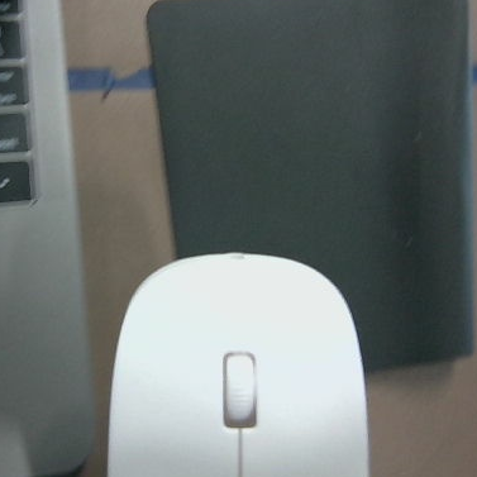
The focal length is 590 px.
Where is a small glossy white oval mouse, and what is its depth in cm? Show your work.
Pixel: (238, 399)
Edge pixels: (114, 374), (362, 374)
Size in pixels = 362 - 114 = 248 px
Physical size ≈ 5.5 cm
Depth = focal length × physical size / size in pixels = 590 × 5.5 / 248 = 13.1 cm
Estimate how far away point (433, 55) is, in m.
0.26
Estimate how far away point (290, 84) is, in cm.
25.5
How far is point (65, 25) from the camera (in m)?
0.24
